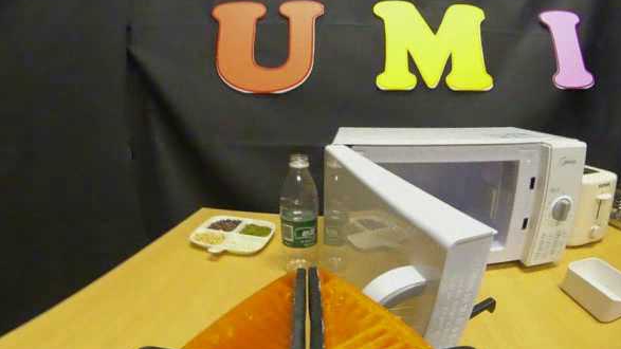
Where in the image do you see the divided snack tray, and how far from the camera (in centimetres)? 232,235, 63.3 centimeters
